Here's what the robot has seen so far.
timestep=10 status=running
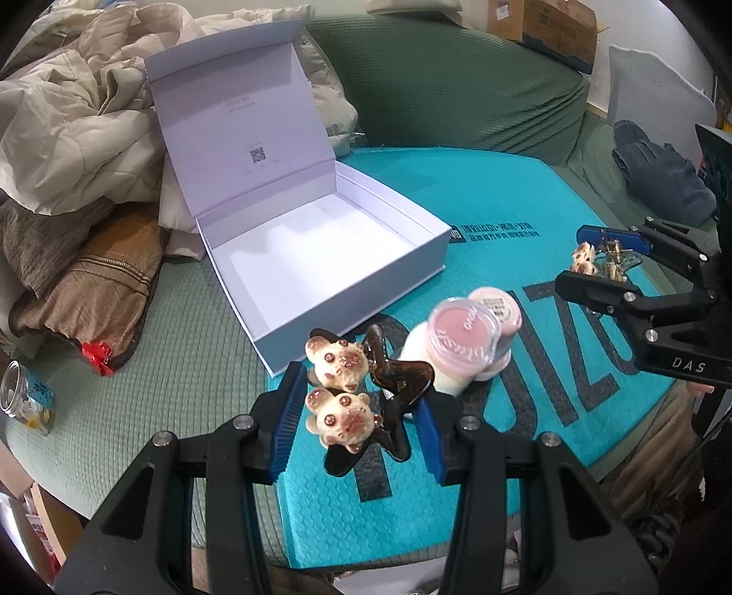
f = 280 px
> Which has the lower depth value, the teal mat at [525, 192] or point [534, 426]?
Point [534, 426]
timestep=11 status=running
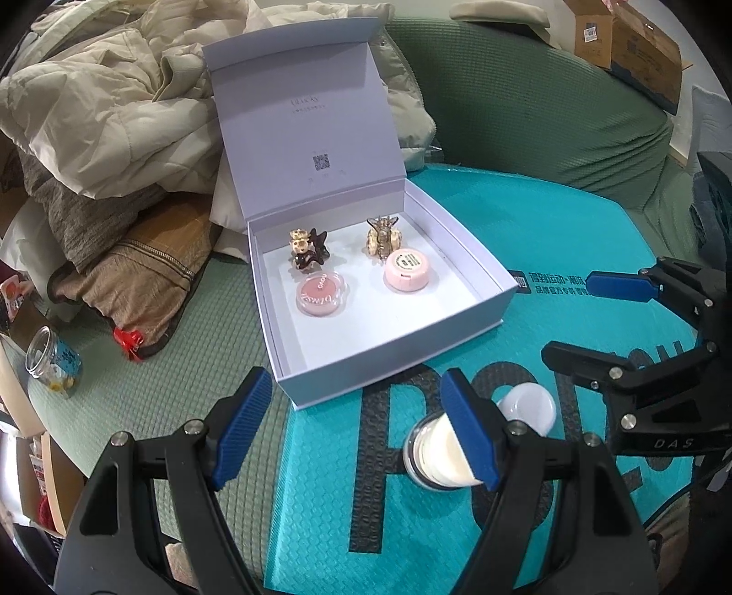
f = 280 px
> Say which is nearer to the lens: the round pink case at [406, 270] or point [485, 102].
The round pink case at [406, 270]
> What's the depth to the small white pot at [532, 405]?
14.6 cm
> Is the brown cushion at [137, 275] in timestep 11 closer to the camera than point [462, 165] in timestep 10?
Yes
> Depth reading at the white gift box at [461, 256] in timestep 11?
29.6 cm
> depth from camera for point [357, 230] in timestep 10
35.7 cm
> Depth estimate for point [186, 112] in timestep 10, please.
25.8 cm
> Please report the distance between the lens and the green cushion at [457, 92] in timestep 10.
48.9 cm
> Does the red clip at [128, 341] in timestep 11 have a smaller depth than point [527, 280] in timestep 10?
Yes
